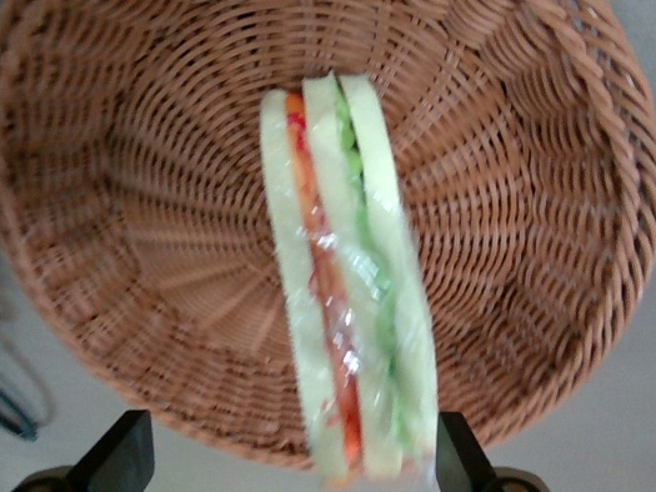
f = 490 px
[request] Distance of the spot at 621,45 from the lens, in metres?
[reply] About 0.154 m from the camera.
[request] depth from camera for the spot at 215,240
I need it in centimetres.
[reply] Estimated at 26.1 cm.
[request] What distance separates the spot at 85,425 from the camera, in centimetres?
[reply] 38.8 cm from the camera.
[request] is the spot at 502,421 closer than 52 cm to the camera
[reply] yes
